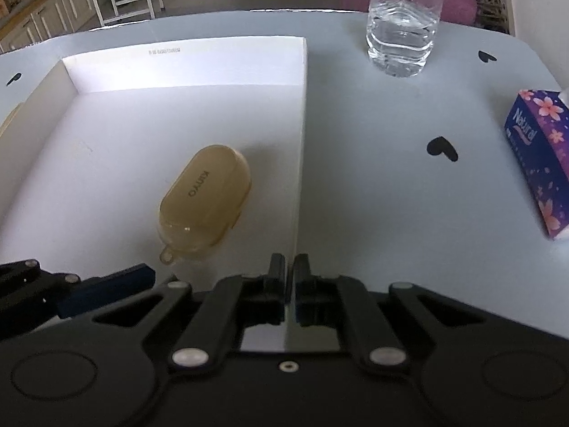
To tow the purple tissue pack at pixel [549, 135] toward the nearer side edge of the picture, do you pull it left?
No
Say someone nudges the purple tissue pack straight away from the middle of the picture. Would it slide right or left?
Right
